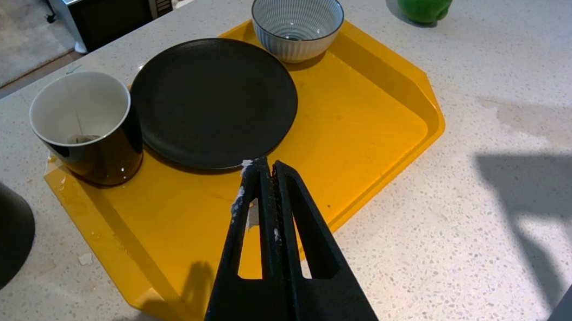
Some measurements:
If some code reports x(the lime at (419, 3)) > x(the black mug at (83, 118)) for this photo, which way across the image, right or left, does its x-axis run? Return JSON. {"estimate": "right"}
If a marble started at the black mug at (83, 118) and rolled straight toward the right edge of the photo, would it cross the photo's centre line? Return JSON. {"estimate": "yes"}
